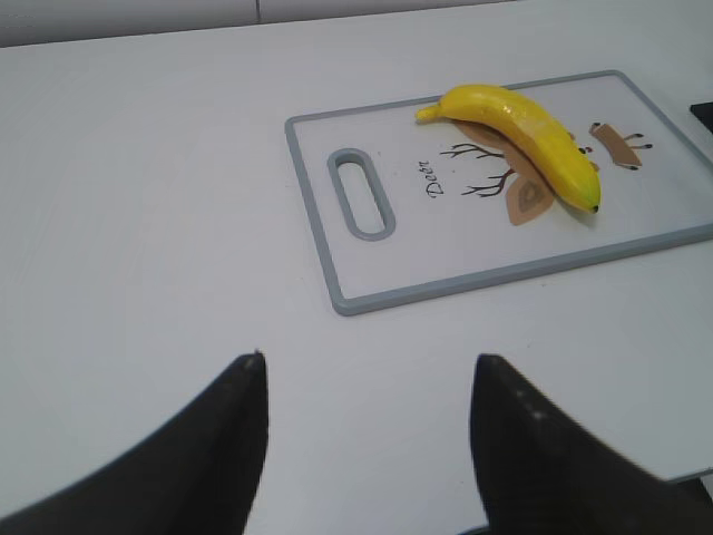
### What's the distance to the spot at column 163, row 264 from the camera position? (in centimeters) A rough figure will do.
42 centimeters

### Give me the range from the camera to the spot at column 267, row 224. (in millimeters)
448 millimeters

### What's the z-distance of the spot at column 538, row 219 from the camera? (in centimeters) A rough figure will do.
45 centimeters

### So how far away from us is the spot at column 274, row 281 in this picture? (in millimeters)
413 millimeters

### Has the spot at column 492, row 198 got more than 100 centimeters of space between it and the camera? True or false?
false

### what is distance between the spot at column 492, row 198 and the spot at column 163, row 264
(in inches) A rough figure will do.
11 inches

